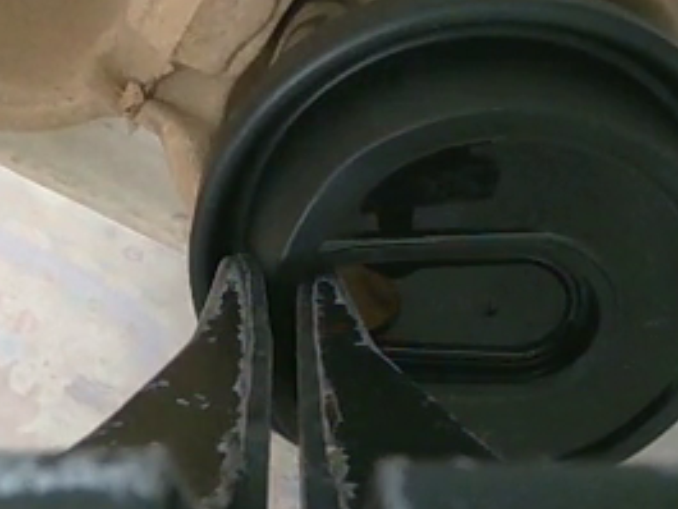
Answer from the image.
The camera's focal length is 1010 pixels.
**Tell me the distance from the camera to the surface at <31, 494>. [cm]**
3.4 centimetres.

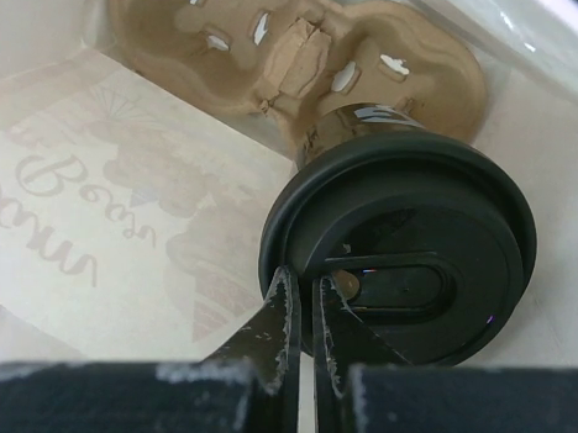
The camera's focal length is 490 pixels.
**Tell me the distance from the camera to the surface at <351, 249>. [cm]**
14.0 centimetres.

